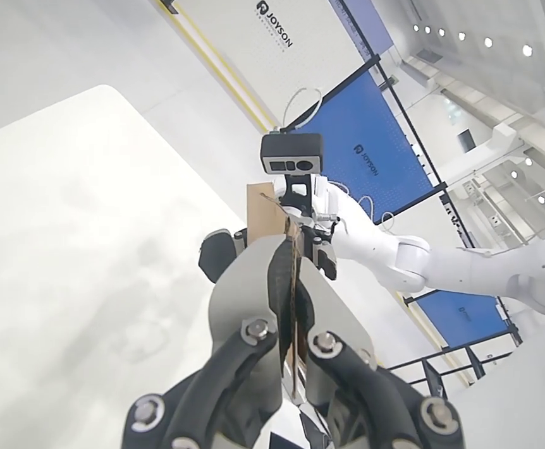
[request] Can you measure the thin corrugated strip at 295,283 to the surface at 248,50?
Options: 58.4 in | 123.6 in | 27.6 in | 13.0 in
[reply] 123.6 in
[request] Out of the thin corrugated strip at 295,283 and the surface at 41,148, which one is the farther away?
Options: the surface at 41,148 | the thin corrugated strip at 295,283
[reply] the surface at 41,148
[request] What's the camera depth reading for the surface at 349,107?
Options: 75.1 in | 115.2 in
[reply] 115.2 in
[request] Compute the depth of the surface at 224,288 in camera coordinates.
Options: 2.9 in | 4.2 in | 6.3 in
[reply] 4.2 in
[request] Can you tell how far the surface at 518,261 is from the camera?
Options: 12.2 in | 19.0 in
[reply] 19.0 in
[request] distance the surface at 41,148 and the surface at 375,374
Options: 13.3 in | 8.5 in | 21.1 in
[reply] 21.1 in
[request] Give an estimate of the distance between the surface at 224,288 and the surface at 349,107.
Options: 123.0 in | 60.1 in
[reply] 123.0 in
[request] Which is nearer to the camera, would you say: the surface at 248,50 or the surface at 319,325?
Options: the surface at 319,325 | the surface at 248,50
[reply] the surface at 319,325
